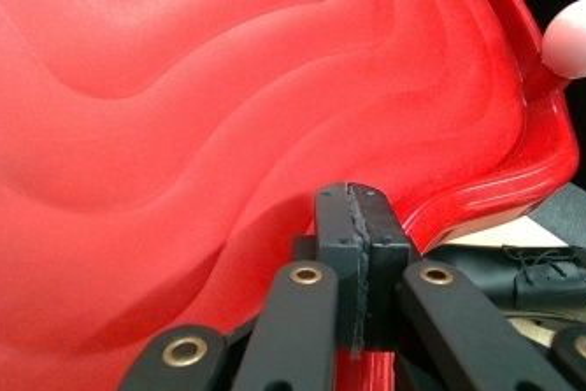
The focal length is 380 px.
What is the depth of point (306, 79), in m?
0.12
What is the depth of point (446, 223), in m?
0.12
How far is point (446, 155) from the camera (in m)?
0.15
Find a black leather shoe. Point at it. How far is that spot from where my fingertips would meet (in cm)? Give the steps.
Where the fingertips would meet: at (343, 232), depth ≈ 11.2 cm
Black leather shoe: at (558, 284), depth ≈ 40.2 cm
Ahead = object depth − fingertip depth = 40.2 − 11.2 = 29.0 cm
Right of the fingertips ≈ 25.7 cm
Down from the fingertips ≈ 7.4 cm
Straight-line distance = √(ahead² + right² + down²) = √(29.0² + 25.7² + 7.4²) = 39.4 cm
